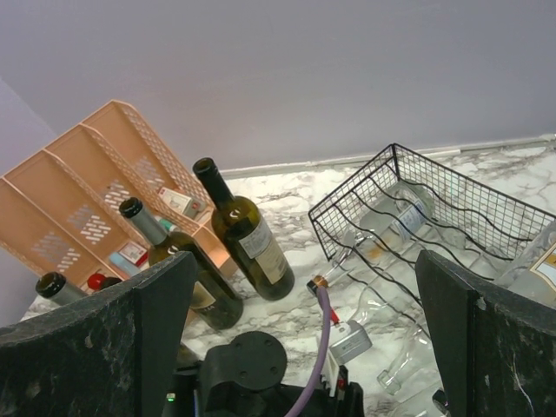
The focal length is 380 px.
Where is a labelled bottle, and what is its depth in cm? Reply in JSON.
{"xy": [242, 230], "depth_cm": 54.0}
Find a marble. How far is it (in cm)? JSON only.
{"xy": [521, 171], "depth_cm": 72.1}
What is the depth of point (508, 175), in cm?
72.5
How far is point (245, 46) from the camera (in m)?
0.713
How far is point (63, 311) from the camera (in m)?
0.089
